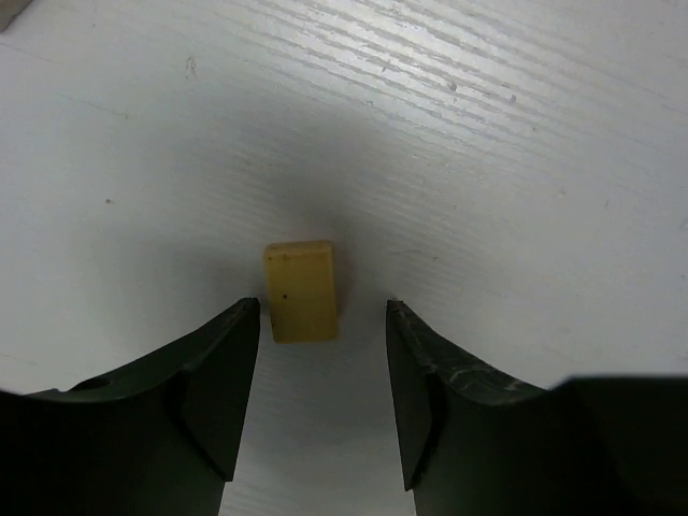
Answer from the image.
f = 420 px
Looking through the camera, the spot at <502, 273> is about 6 in away.
The tan eraser seen at <301, 289> appears at a camera distance of 5 in.
The scene depth at the table seen at <517, 129> is 5 in.
A straight line from the tan eraser seen at <301, 289> to the table seen at <517, 129> would be 3 in long.
The spot at <62, 328> is at a depth of 6 in.
Relative to the camera, the spot at <151, 61> sits at a depth of 5 in.
In this image, the depth of the spot at <291, 62> is roughly 5 in.
